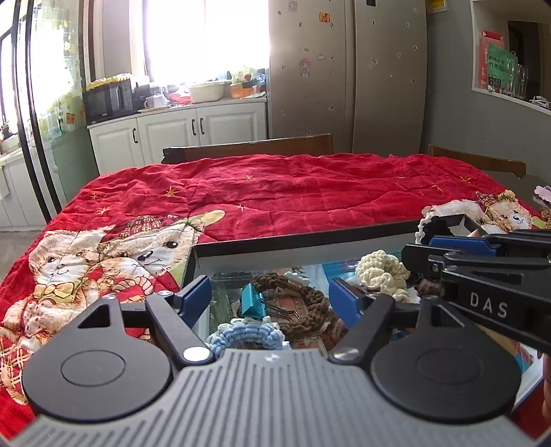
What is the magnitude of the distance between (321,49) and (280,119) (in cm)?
43.9

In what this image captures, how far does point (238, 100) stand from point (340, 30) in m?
0.790

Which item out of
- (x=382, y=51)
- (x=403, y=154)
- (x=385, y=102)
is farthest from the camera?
(x=403, y=154)

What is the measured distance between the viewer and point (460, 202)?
0.340 meters

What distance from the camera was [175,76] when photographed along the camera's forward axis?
1.793 m

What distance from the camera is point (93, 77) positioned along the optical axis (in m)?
1.554

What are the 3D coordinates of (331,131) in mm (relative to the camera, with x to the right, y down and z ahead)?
(314, -470, 1301)

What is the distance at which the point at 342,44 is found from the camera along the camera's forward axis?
1055 millimetres

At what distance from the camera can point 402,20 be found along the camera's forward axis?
95.7cm

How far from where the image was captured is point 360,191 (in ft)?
1.288

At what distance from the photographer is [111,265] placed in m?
0.258

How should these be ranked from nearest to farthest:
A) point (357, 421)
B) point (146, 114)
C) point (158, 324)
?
point (357, 421), point (158, 324), point (146, 114)

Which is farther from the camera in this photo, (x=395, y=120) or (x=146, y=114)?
(x=146, y=114)

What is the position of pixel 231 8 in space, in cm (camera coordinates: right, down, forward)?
(-33.2, -168.0, 152.0)

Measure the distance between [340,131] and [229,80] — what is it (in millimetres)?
948

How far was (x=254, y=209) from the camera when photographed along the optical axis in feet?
1.173

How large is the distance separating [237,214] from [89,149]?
206.3 centimetres

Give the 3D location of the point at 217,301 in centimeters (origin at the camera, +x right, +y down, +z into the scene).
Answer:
(-4.8, 7.1, 20.8)

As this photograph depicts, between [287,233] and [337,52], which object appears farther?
[337,52]

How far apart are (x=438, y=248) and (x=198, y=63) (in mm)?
2189

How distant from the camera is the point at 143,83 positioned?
1.606 meters

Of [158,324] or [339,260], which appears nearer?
[158,324]

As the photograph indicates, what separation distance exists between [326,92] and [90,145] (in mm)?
1851
